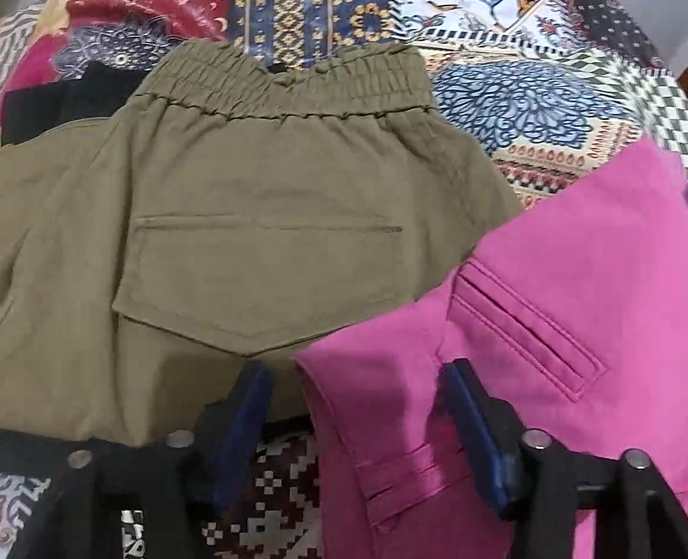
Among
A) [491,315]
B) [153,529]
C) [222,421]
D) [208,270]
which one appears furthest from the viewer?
[208,270]

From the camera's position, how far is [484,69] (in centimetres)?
20.5

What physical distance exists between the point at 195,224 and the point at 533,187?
0.151 m

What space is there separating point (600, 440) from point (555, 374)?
0.077 ft

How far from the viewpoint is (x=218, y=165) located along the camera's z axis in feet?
0.508

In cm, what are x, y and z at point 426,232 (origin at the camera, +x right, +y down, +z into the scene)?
(3.4, -1.9, 14.6)

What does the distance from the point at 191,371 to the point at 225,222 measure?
6.1 cm

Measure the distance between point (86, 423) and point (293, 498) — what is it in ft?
0.293

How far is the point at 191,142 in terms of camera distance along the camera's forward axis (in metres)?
0.159

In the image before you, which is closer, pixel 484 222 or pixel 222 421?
pixel 222 421

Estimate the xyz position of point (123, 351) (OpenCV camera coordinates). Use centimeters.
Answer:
(-9.0, 2.9, 12.7)

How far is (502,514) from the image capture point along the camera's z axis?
0.056m

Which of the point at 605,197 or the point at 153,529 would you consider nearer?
the point at 153,529

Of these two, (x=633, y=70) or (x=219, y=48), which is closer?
(x=219, y=48)

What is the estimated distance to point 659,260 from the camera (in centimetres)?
8.6

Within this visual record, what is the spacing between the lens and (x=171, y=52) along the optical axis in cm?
16.8

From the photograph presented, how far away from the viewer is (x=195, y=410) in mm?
124

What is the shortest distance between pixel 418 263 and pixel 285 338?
0.058 m

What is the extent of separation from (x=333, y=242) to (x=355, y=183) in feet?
0.101

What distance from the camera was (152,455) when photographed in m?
0.067

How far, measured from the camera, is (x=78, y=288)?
0.127 m

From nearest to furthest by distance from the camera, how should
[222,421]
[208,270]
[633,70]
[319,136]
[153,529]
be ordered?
[153,529] → [222,421] → [208,270] → [319,136] → [633,70]

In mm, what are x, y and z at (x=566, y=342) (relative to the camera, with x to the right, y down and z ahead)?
(60, 17, 85)
